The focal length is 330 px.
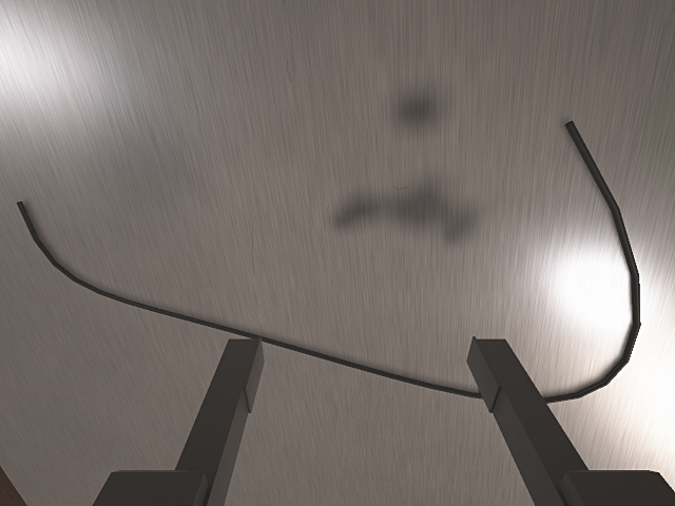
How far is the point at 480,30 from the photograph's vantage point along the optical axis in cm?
13.2

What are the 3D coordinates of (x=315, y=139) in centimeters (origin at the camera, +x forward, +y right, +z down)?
(16.1, -1.1, -5.5)

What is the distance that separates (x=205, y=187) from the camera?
183mm

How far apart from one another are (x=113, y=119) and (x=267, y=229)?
0.334 ft

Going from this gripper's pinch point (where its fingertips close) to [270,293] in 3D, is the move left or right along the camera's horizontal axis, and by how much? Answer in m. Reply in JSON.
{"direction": "left", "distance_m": 0.051}

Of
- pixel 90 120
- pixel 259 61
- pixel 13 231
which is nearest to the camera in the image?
pixel 259 61

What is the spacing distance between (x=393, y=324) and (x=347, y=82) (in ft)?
0.422

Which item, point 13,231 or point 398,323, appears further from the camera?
point 13,231

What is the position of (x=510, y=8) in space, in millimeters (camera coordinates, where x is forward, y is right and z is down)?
(127, 67, -94)

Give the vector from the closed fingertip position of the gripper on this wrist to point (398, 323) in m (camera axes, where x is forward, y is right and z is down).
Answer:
(0.073, 0.025, 0.006)

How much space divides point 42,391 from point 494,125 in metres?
0.403

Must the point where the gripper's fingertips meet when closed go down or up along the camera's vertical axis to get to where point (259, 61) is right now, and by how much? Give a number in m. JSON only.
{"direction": "up", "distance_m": 0.123}

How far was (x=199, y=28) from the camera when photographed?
0.153 metres

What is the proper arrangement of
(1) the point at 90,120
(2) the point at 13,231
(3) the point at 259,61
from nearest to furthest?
(3) the point at 259,61
(1) the point at 90,120
(2) the point at 13,231

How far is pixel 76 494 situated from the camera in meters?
0.353

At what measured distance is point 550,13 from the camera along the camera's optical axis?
12.5 centimetres

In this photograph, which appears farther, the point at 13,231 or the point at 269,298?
the point at 13,231

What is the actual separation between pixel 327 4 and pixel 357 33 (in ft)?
0.055

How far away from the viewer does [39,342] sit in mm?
267

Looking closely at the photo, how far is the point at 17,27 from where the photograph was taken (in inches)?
6.75

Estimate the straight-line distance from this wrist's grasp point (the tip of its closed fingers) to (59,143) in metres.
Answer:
0.212

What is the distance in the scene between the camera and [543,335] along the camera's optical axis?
17.5 centimetres

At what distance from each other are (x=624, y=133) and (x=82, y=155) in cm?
27.2

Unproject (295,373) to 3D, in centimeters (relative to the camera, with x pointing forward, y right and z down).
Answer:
(22.2, -2.8, 8.1)

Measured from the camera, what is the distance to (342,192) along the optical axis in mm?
168

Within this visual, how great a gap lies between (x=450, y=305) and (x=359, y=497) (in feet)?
0.604
